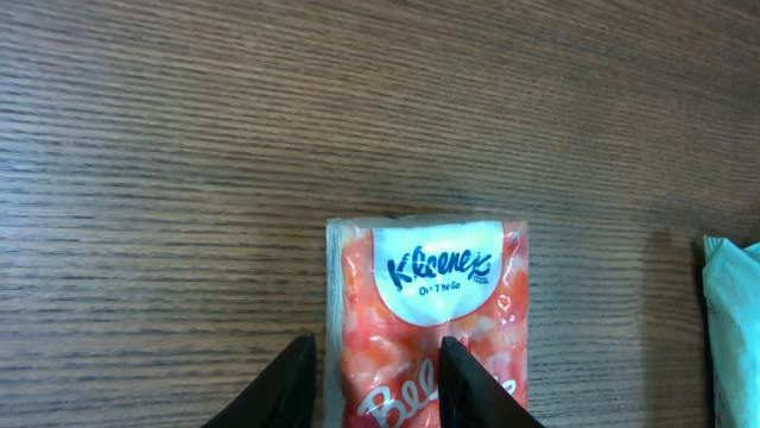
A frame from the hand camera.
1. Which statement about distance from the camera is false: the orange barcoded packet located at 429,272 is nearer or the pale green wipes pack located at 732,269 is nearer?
The pale green wipes pack is nearer.
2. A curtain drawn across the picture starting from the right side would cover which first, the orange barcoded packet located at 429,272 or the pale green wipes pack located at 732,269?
The pale green wipes pack.
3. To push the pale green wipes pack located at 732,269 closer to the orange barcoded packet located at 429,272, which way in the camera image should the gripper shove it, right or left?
Left.
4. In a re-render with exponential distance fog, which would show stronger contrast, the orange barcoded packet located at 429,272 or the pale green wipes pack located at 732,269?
The orange barcoded packet.
